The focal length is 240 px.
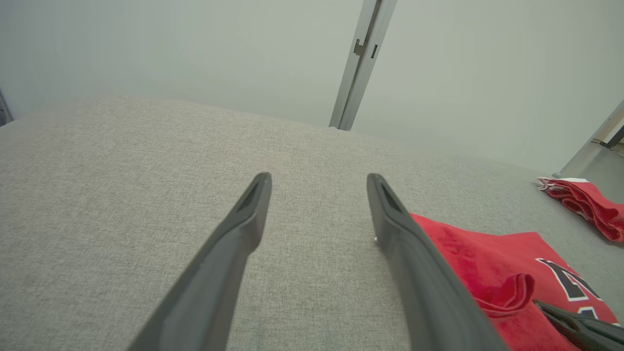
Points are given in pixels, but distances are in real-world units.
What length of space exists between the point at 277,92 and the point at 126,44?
406 mm

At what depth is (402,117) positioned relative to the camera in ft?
2.524

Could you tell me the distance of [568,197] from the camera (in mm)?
400

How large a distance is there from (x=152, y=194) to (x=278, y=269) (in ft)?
0.463

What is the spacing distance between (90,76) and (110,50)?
4.13 inches

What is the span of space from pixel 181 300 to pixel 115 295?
0.153 m

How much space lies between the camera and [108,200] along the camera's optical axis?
20.9cm

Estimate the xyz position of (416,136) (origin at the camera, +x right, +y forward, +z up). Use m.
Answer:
(0.359, 0.812, 0.106)

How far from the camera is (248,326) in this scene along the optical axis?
6.30 inches

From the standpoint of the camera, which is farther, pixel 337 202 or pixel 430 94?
pixel 430 94

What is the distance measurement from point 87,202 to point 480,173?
55.2cm

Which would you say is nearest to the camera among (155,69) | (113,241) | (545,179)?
(113,241)

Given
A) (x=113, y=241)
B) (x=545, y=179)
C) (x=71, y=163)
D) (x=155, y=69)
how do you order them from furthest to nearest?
(x=155, y=69)
(x=545, y=179)
(x=71, y=163)
(x=113, y=241)

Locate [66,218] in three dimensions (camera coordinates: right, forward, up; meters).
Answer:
(-0.203, 0.186, -0.042)

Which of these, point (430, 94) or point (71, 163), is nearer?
point (71, 163)

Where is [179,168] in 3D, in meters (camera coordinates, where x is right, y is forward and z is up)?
(-0.146, 0.260, -0.001)

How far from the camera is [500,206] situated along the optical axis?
0.340 metres

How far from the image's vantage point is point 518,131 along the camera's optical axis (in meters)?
0.826

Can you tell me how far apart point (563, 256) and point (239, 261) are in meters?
0.412

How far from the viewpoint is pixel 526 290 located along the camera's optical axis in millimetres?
173

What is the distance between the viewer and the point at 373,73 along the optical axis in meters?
0.686

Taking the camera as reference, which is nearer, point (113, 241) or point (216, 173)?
point (113, 241)

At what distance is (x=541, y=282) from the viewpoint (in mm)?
196
